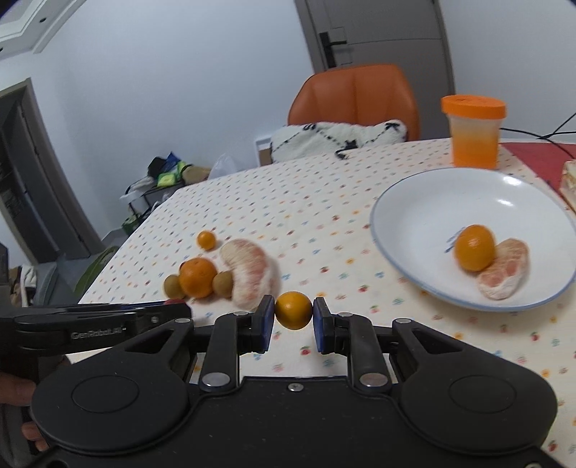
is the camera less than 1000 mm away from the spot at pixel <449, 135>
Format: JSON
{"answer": false}
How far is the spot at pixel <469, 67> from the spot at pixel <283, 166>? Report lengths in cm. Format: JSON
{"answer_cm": 136.6}
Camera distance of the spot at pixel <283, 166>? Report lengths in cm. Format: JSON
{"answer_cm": 52.8}
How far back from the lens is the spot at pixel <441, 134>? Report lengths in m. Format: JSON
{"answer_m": 1.532}
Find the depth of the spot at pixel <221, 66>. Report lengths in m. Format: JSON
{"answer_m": 1.445}
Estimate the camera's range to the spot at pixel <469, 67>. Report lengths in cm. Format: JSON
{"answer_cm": 102.6}
